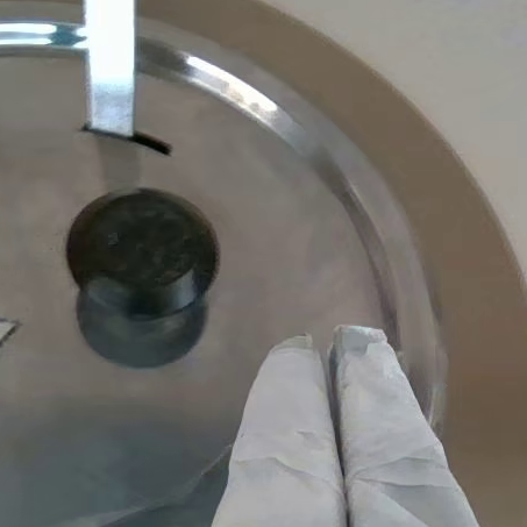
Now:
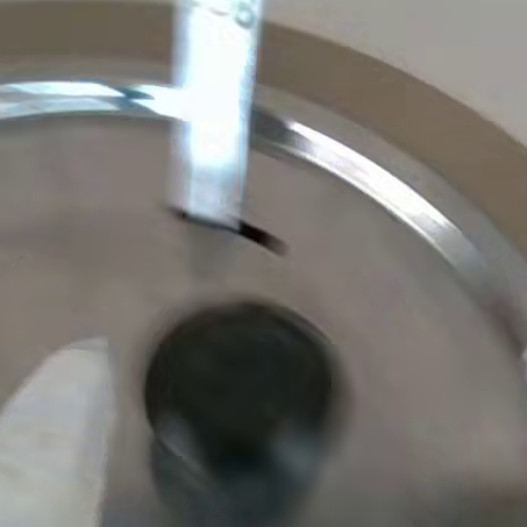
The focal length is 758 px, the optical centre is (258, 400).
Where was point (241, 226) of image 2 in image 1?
[133, 133]
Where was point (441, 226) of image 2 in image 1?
[296, 130]
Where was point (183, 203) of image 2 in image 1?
[88, 118]
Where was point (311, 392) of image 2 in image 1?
[201, 258]
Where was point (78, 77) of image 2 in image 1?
out of view
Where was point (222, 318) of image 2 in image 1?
[124, 201]
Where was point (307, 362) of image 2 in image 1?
[189, 230]
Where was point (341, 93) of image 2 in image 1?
[214, 23]
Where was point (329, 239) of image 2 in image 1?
[209, 143]
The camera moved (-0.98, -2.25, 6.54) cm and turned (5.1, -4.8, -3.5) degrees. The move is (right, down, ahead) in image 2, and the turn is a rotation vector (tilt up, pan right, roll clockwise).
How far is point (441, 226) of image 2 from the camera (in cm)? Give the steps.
Match in image 1: (296, 130)
Lens distortion: small
Without the rotation = (296, 130) rotated by (-5.1, 4.8, 3.5) degrees = (372, 207)
Parallax in x = 372 - 441 = -69 px
Pixels from centre = 372 - 258 = 114 px
Depth = (focal length × move right - pixels from centre × move ahead) / parallax = (758 × (-0.98) - 114 × 6.54) / (-69) = (-742.84 - 745.56) / (-69) = -1488.4 / (-69) = 21.6 cm
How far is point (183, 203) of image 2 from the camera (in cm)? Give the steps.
Match in image 1: (88, 118)
Lens distortion: small
Without the rotation = (88, 118) rotated by (-5.1, 4.8, 3.5) degrees = (172, 188)
Parallax in y = 188 - 203 = -15 px
Pixels from centre = 188 - 400 = -212 px
Depth = (focal length × move down - pixels from centre × move ahead) / parallax = (758 × (-2.25) - (-212) × 6.54) / (-15) = (-1705.5 - (-1386.48)) / (-15) = -319.02 / (-15) = 21.3 cm
